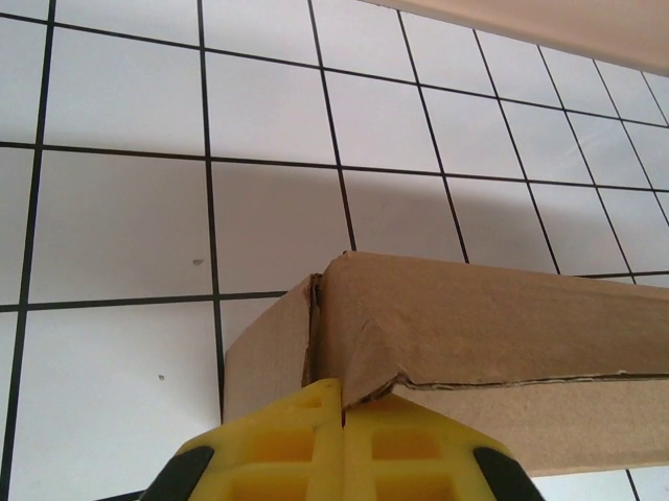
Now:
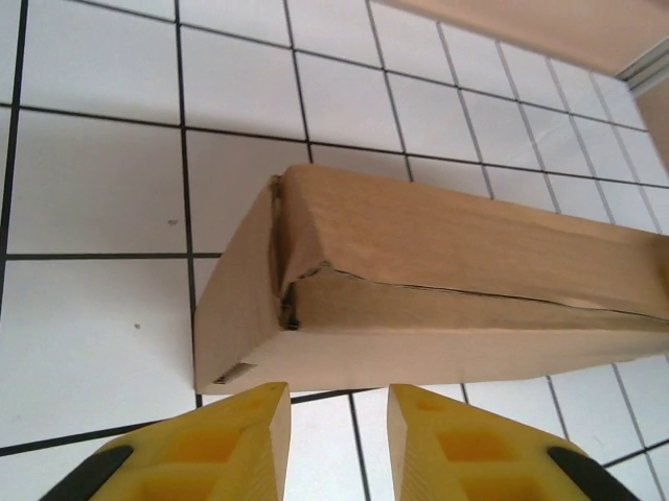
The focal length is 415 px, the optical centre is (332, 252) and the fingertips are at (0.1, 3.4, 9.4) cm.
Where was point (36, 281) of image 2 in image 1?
[58, 331]
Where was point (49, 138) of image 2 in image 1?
[71, 178]
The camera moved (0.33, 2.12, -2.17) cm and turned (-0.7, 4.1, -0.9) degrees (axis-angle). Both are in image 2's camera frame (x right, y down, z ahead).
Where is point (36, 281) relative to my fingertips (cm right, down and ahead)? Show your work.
Match in image 1: (58, 331)
Lens distortion: small
With the camera's turn undone = (58, 331) rotated by (0.7, -4.1, 0.9) degrees = (13, 325)
Shift in y = 325 - 281 = 44 px
Pixels from centre = 325 - 252 = 73 px
Depth = (focal length * move down - pixels from centre * move ahead) / shift = (415 * 2.12 - 73 * (-2.17)) / 44 = (879.8 - (-158.41)) / 44 = 1038.21 / 44 = 23.6 cm
Right of the camera ≈ -17.1 cm
Down from the camera ≈ 1.6 cm
Offset = (right, down, depth) - fingertips = (-17.1, 1.6, 23.6) - (0.1, 3.4, 9.4) = (-17.2, -1.8, 14.2) cm
Is that point where the fingertips would close? no
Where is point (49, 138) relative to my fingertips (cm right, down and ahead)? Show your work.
Match in image 1: (71, 178)
Lens distortion: small
With the camera's turn undone = (71, 178) rotated by (0.7, -4.1, 0.9) degrees = (28, 164)
Shift in y = 164 - 138 = 26 px
Pixels from centre = 164 - 252 = -88 px
Depth = (focal length * move down - pixels from centre * move ahead) / shift = (415 * 2.12 - (-88) * (-2.17)) / 26 = (879.8 - 190.96) / 26 = 688.84 / 26 = 26.5 cm
Right of the camera ≈ -18.3 cm
Down from the camera ≈ -7.4 cm
Offset = (right, down, depth) - fingertips = (-18.3, -7.4, 26.5) - (0.1, 3.4, 9.4) = (-18.4, -10.8, 17.1) cm
Is that point where the fingertips would close? no
